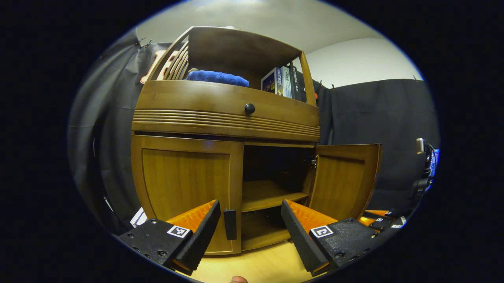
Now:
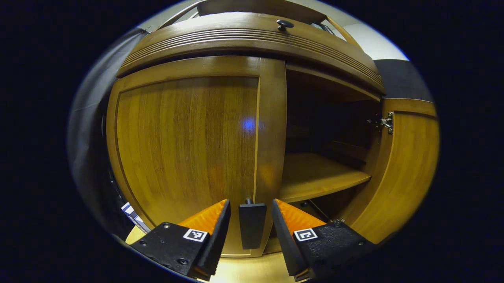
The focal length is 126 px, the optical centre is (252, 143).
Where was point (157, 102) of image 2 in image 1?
[177, 163]
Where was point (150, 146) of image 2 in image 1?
[173, 186]
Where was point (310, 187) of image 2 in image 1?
[260, 204]
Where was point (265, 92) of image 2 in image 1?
[232, 162]
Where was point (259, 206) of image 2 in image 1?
[234, 210]
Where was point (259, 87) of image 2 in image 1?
[230, 160]
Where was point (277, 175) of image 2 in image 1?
[239, 198]
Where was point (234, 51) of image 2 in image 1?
[218, 138]
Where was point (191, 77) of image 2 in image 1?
[196, 153]
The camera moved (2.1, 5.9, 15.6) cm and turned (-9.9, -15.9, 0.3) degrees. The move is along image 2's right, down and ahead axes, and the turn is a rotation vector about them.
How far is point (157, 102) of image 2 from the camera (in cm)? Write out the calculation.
Same point in image 1: (177, 163)
Lens distortion: too large to triangulate
Depth ≈ 10.5 cm
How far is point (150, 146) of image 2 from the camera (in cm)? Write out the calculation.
Same point in image 1: (173, 186)
Lens distortion: too large to triangulate
Depth ≈ 11.5 cm
